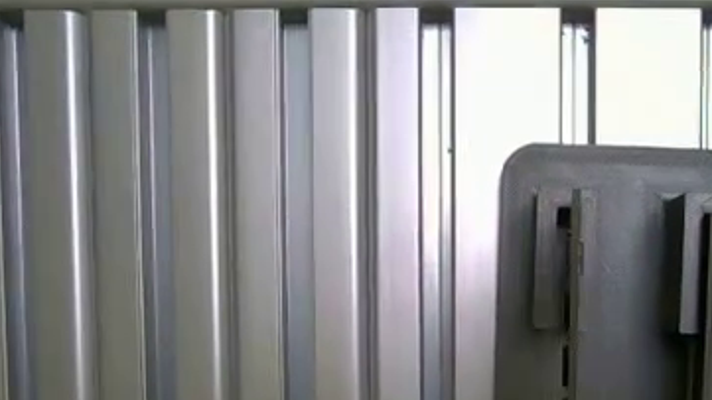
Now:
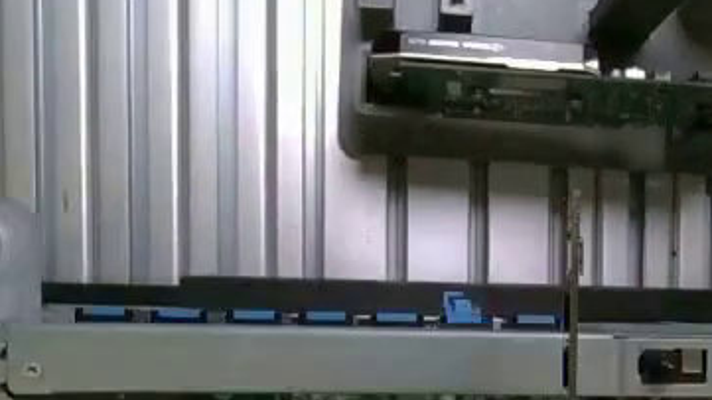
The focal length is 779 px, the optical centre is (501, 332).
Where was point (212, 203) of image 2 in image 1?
out of view
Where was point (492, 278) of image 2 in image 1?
out of view
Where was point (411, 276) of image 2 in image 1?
out of view
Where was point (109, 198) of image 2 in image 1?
out of view
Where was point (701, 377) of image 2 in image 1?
out of view
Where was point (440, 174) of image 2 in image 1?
out of view
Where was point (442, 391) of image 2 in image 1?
out of view
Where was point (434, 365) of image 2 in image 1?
out of view
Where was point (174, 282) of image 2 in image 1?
out of view
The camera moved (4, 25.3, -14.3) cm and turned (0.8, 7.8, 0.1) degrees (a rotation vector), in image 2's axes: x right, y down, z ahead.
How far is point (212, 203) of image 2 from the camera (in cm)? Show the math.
Same point in image 1: out of view, so can't triangulate
Depth: about 35.8 cm
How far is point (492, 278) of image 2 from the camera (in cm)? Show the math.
Same point in image 1: out of view, so can't triangulate
Depth: about 38.0 cm
